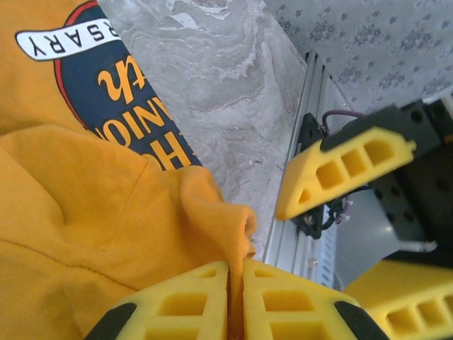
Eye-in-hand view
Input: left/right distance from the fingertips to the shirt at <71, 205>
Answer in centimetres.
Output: 7.7 to the left
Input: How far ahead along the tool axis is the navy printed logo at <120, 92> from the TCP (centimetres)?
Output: 13.9
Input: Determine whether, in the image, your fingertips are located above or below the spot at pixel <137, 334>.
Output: above
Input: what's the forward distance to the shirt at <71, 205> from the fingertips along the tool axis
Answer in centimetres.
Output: 4.1
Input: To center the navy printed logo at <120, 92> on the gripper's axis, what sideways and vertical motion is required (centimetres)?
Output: 8.4 to the left, 3.6 up
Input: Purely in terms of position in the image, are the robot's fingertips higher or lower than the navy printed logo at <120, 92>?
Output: lower
